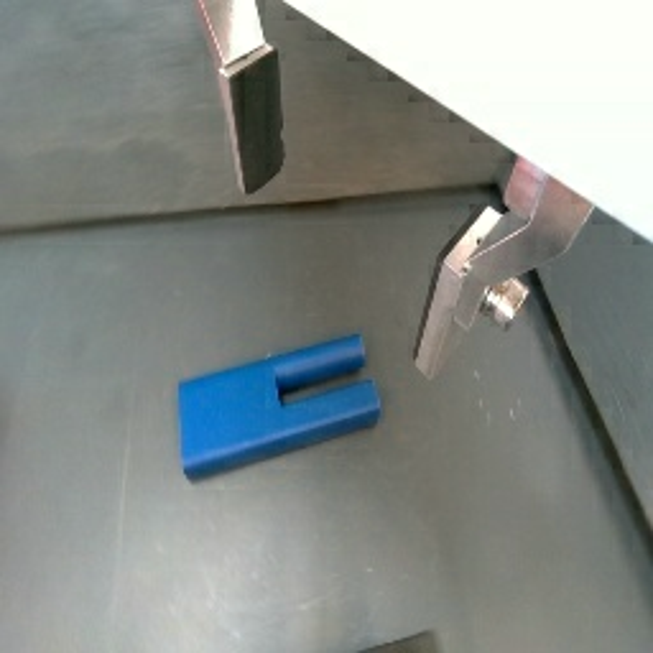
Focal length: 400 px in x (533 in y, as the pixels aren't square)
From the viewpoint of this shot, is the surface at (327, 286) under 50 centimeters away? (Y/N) Y
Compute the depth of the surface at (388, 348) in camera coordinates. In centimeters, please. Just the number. 23.7
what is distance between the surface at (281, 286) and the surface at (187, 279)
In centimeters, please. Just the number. 6.1
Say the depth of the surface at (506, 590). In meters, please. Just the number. 0.182
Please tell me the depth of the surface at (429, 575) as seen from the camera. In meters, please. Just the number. 0.184
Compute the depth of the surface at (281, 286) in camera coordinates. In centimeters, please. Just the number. 25.4
